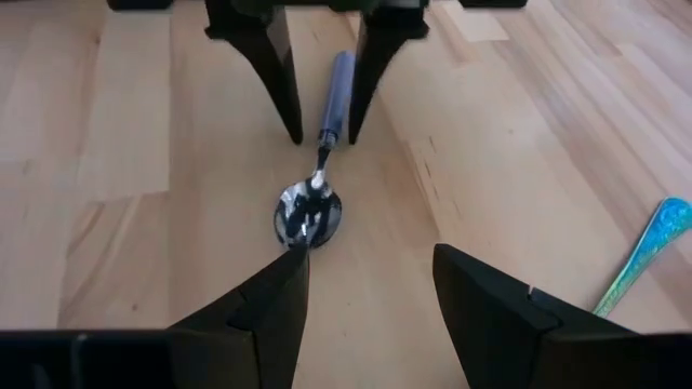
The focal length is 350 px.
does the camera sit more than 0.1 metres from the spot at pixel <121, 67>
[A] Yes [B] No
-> [A] Yes
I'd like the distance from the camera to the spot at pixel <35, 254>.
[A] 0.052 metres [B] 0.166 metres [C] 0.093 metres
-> [B] 0.166 metres
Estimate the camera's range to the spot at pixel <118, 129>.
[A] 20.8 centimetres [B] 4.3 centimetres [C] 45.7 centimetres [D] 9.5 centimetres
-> [A] 20.8 centimetres
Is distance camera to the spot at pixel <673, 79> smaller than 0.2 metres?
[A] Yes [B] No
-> [B] No
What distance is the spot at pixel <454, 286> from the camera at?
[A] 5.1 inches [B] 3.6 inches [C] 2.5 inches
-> [B] 3.6 inches
